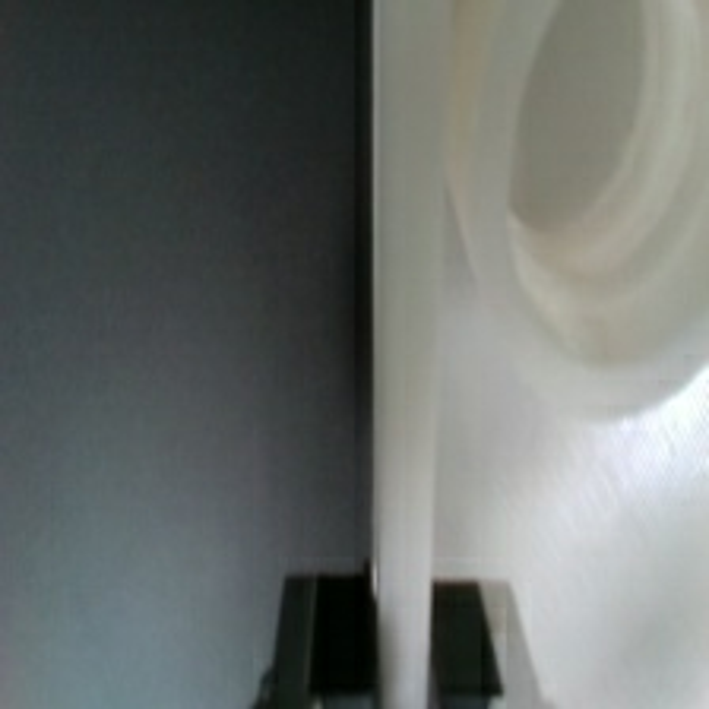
Could you check if the surface at (314,413) is closer to the camera than 6.6 cm? (Y/N) N.
Could you check if the surface at (580,232) is closer to the camera than 5 cm? (Y/N) N.
Could you check if the surface at (118,128) is closer to the camera than 10 cm? (Y/N) Y.
Could you check if the surface at (295,36) is closer to the camera than 20 cm? (Y/N) Y.
Could you check if the surface at (656,542) is closer to the camera than 6 cm? (Y/N) N.
Could you check if the surface at (691,634) is closer to the camera than 6 cm? (Y/N) N.
Range to the surface at (147,254)? (Unit: cm) 8.7
